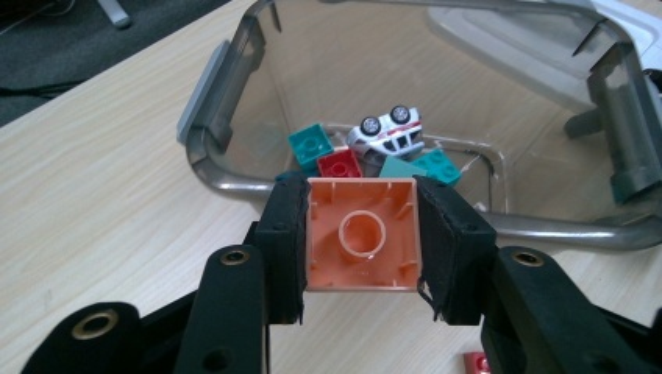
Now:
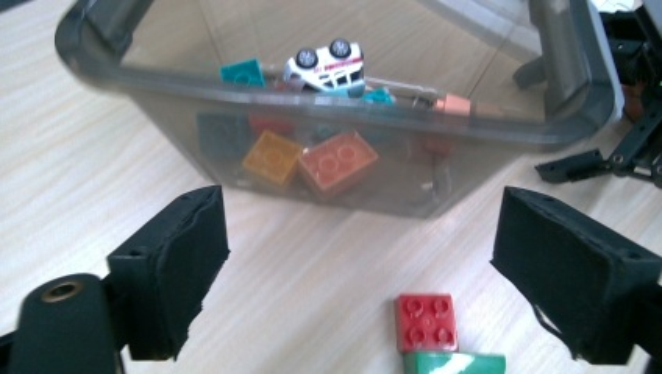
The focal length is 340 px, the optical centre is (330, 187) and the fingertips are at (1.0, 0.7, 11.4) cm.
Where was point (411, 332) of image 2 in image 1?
out of view
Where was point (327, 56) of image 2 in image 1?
[388, 123]
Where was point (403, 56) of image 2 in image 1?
[453, 108]
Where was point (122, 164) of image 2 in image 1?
[203, 223]
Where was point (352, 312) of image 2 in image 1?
[425, 365]
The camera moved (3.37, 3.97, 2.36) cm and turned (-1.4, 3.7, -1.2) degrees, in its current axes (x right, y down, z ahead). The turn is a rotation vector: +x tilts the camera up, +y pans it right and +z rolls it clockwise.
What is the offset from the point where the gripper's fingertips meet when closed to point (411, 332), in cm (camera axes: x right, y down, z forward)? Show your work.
In image 1: out of view, so can't triangulate
Depth by eye ≈ 19.1 cm
Right of the camera = (x - centre x) × depth / focal length = (411 - 330) × 19.1 / 340 = 4.6 cm
Down from the camera = (y - centre y) × depth / focal length = (332 - 187) × 19.1 / 340 = 8.1 cm
From the fingertips = (right, down, depth) - fingertips = (4.6, 8.1, 19.1) - (1.0, 0.7, 11.4) = (3.6, 7.4, 7.7) cm
Between the fingers? no
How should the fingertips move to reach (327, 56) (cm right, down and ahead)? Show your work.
In image 1: (388, 123)
Lens distortion: small
Without the rotation = (388, 123) rotated by (1.4, -3.7, 1.2) degrees = (367, 116)
Shift in y = 116 - 56 = 60 px
Pixels from centre = 116 - 187 = -71 px
Depth = (focal length × move down - pixels from centre × move ahead) / shift = (340 × 3.97 - (-71) × 2.36) / 60 = (1349.8 - (-167.56)) / 60 = 1517.36 / 60 = 25.3 cm
Right of the camera = (x - centre x) × depth / focal length = (327 - 330) × 25.3 / 340 = -0.2 cm
Down from the camera = (y - centre y) × depth / focal length = (56 - 187) × 25.3 / 340 = -9.7 cm
From the fingertips = (right, down, depth) - fingertips = (-0.2, -9.7, 25.3) - (1.0, 0.7, 11.4) = (-1.2, -10.4, 13.9) cm
Between the fingers? no
